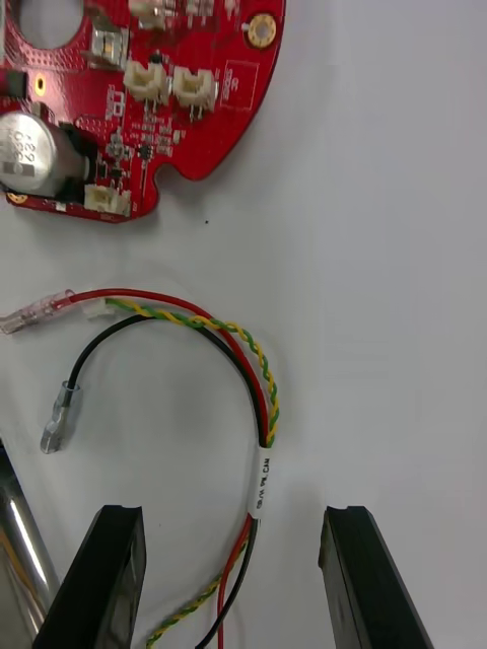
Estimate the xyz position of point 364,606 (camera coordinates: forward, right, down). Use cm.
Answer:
(7.4, 2.4, 5.3)

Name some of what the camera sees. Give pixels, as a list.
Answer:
- cable [262,414]

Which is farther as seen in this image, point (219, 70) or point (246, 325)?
point (246, 325)

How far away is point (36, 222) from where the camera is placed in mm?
107

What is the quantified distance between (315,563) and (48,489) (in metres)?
0.091

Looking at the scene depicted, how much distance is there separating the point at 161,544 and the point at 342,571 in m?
0.069

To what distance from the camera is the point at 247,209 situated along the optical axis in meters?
0.108

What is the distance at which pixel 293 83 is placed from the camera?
10.1 centimetres

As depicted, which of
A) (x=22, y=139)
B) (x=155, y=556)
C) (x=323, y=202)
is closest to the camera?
(x=22, y=139)

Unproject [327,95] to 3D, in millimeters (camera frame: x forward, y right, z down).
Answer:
(102, 24, -59)

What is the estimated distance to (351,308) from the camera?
0.376 ft

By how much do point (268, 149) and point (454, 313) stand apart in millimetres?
71

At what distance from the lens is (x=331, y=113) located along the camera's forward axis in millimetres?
103

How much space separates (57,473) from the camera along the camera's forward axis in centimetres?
12.4

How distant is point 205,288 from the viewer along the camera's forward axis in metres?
0.112

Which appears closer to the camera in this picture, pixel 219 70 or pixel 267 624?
pixel 219 70

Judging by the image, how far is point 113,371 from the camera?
11.7 centimetres

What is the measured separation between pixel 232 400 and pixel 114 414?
3.6cm
